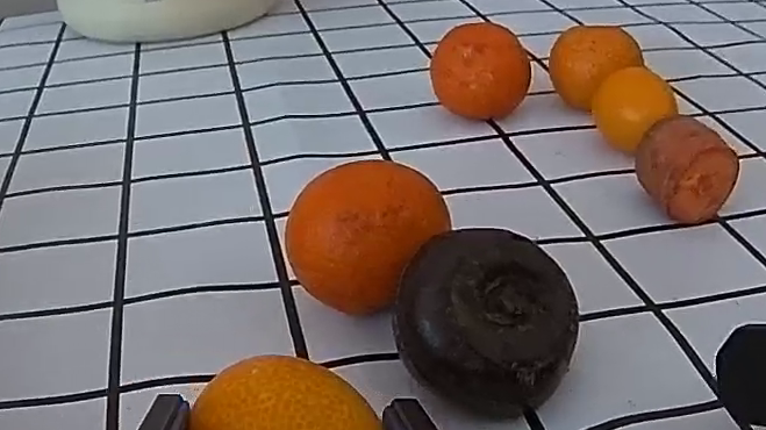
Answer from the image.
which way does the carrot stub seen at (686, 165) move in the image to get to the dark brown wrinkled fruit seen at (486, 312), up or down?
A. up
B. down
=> B.
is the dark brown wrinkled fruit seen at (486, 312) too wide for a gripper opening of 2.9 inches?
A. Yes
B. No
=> B.
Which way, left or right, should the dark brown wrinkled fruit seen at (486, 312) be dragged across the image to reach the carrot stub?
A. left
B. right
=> B.
